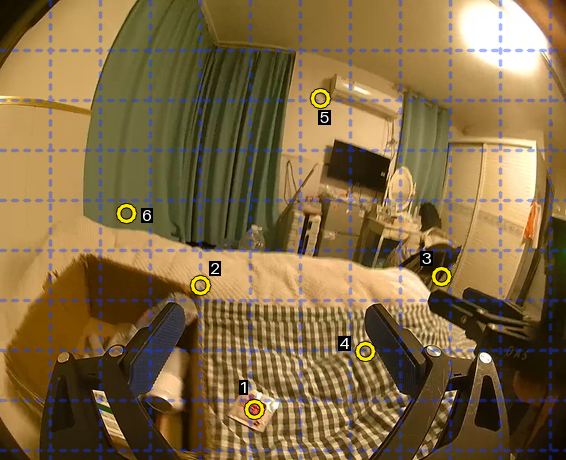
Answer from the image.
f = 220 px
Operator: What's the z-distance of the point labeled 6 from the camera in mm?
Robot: 1078 millimeters.
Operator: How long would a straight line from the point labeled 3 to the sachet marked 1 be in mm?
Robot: 2213 millimeters.
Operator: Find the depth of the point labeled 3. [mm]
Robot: 1685 millimeters.
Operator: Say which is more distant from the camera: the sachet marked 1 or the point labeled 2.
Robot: The point labeled 2.
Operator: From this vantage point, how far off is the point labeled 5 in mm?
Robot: 1953 millimeters.
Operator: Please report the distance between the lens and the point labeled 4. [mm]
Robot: 361 millimeters.
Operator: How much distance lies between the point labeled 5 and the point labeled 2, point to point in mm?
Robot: 2327 millimeters.
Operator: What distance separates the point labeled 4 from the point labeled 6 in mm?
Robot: 1337 millimeters.
